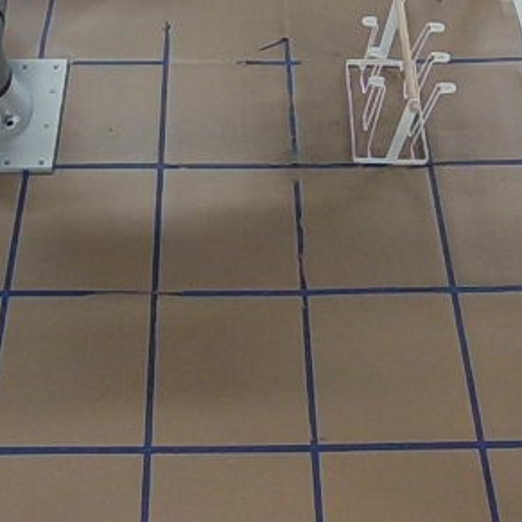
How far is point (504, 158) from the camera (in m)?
1.182
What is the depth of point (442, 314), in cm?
103.9
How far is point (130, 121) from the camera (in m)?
1.231
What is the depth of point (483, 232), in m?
1.112
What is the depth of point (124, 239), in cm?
111.2
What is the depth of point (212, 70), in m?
1.292
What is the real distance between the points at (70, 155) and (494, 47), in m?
0.847
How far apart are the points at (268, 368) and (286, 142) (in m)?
0.413
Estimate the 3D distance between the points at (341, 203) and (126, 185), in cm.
37.6
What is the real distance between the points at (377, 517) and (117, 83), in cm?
86.0
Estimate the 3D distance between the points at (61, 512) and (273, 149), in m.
0.670
